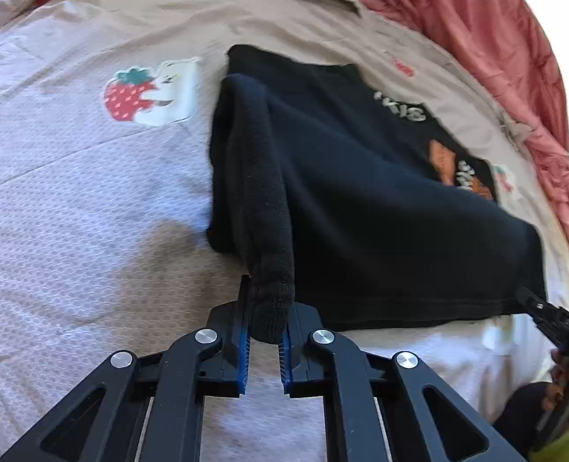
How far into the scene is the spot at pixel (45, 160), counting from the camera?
12.7 cm
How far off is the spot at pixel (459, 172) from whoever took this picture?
27.9 cm
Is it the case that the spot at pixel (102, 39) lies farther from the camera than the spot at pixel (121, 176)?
Yes
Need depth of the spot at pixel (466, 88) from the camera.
46.0 cm
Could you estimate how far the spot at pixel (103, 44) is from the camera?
17.4 cm
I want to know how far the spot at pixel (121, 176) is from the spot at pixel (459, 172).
34.6 cm
